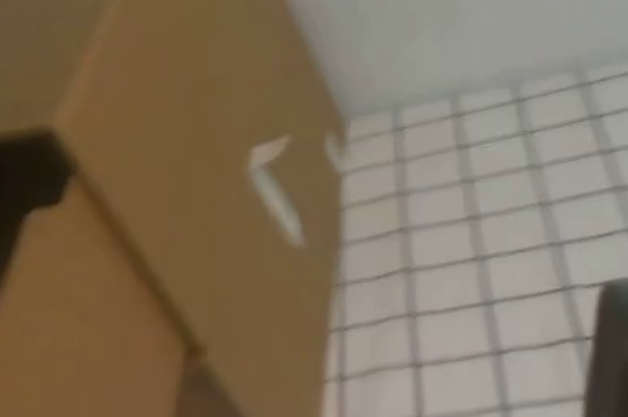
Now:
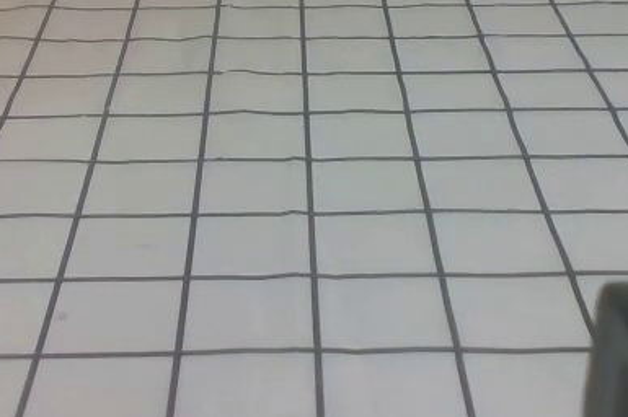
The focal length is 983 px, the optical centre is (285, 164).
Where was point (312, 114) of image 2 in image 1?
out of view
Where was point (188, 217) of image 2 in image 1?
out of view
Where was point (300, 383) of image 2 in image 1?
out of view
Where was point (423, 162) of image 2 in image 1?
out of view
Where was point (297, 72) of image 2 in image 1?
out of view
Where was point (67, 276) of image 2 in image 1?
out of view
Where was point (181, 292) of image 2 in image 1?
out of view
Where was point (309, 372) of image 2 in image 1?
out of view
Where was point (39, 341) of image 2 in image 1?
out of view
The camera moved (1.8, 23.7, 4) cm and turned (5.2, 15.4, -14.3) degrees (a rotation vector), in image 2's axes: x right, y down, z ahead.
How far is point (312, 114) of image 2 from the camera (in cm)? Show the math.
Same point in image 1: out of view, so can't triangulate
Estimated depth ≈ 46.8 cm
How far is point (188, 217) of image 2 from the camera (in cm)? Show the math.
Same point in image 1: out of view, so can't triangulate
Estimated depth ≈ 40.2 cm
